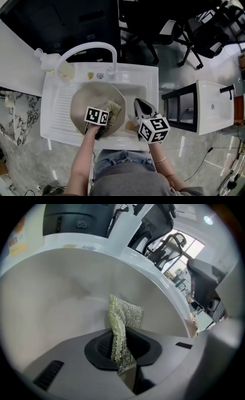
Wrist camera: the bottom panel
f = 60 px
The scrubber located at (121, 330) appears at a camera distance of 3 inches.
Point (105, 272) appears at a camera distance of 5 inches.
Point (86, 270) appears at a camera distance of 4 inches.
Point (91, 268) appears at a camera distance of 4 inches.
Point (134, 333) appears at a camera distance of 3 inches.
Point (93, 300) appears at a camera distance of 5 inches.
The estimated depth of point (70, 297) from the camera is 4 inches.
